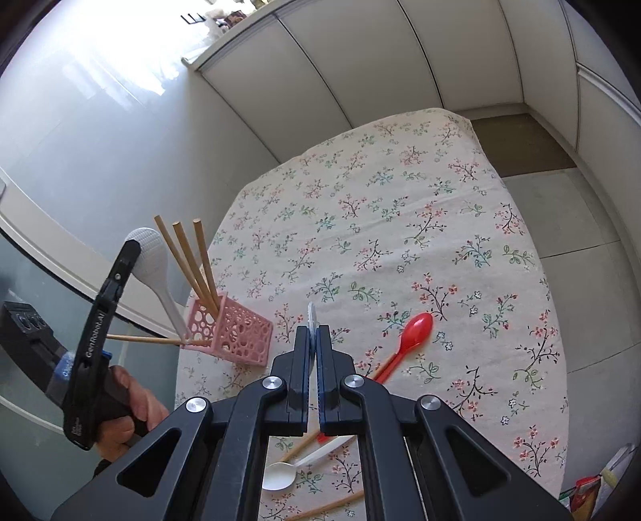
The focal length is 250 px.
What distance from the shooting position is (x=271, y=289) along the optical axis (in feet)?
1.310

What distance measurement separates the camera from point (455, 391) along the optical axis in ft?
0.636

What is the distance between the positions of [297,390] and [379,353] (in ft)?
0.681

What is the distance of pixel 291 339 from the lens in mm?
331

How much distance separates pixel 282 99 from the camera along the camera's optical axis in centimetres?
82.7

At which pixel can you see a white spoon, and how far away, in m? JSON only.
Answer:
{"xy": [297, 467], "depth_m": 0.227}

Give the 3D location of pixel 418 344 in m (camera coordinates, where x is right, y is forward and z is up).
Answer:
(0.114, 0.241, -0.079)

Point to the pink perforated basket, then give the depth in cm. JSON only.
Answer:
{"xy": [232, 333], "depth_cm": 29.2}

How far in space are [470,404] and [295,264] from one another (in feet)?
1.069

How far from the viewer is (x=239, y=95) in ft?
2.666

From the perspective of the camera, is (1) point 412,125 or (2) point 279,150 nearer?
(1) point 412,125

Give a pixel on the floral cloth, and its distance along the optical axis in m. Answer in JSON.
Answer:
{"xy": [401, 209], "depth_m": 0.347}

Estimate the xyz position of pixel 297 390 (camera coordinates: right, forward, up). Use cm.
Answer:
(-0.5, 7.6, -4.0)

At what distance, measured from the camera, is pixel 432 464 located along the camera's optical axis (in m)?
0.043

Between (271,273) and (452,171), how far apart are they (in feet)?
1.153

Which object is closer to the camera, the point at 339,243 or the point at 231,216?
the point at 339,243

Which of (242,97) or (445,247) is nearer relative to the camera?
(445,247)

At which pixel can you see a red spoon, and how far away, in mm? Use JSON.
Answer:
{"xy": [405, 345], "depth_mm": 242}

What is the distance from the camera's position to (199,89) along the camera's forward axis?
2.329 ft

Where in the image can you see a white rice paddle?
(154, 263)

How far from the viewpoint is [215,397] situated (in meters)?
0.346

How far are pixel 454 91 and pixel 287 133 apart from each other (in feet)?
2.460
